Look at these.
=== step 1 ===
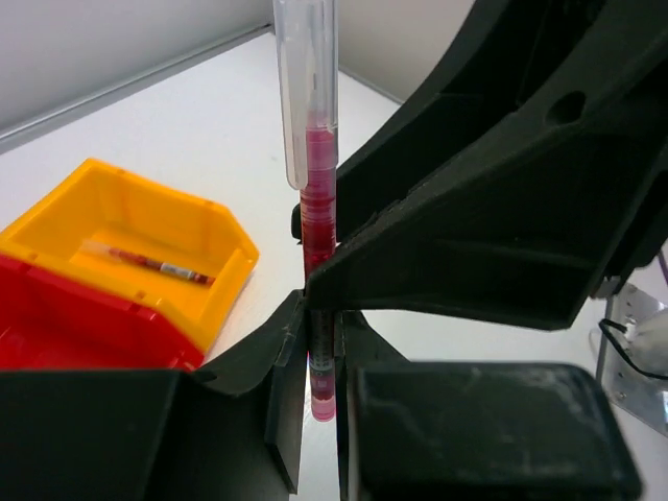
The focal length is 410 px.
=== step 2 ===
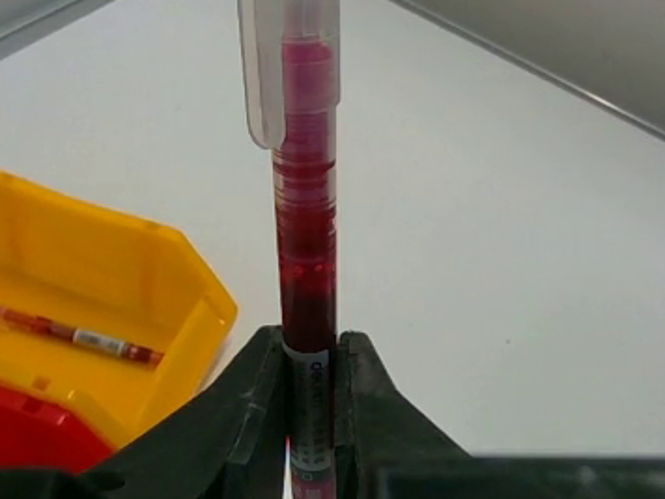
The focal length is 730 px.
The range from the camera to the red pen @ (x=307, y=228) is 0.112 m.
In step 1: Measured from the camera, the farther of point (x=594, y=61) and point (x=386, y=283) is point (x=386, y=283).
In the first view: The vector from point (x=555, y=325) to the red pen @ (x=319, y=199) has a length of 0.079 m.
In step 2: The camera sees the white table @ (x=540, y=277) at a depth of 0.544 m.
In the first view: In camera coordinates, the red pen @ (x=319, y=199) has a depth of 0.107 m.
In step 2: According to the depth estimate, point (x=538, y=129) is 0.664 m from the camera.
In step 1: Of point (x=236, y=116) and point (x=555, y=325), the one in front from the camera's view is point (x=555, y=325).
